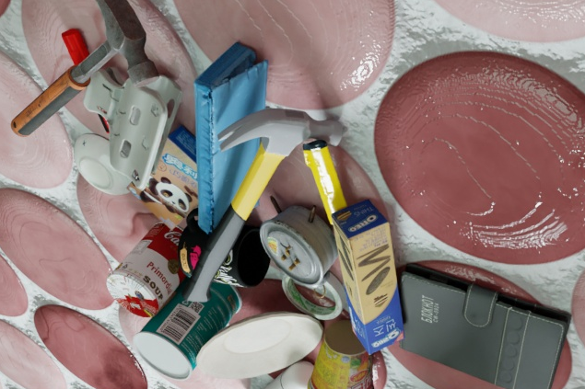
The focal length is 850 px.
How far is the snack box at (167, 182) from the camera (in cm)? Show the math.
Opposite edges: (194, 135), (153, 213)
Actual size ≈ 11.7 cm
Apparent size = √((194 − 153)² + (213 − 135)²) = 88 px
Depth = focal length × actual size / apparent size = 850 × 11.7 / 88 = 113.0 cm
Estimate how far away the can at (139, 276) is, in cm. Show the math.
Opposite edges: (181, 230), (117, 302)
Actual size ≈ 14.1 cm
Apparent size = √((181 − 117)² + (302 − 230)²) = 96 px
Depth = focal length × actual size / apparent size = 850 × 14.1 / 96 = 124.8 cm
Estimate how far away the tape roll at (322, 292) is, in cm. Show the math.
Opposite edges: (287, 297), (343, 297)
Actual size ≈ 7.8 cm
Apparent size = 343 − 287 = 56 px
Depth = focal length × actual size / apparent size = 850 × 7.8 / 56 = 118.4 cm
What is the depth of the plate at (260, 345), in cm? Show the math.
Opposite edges: (196, 364), (323, 329)
Actual size ≈ 19.0 cm
Apparent size = √((323 − 196)² + (364 − 329)²) = 132 px
Depth = focal length × actual size / apparent size = 850 × 19.0 / 132 = 122.3 cm
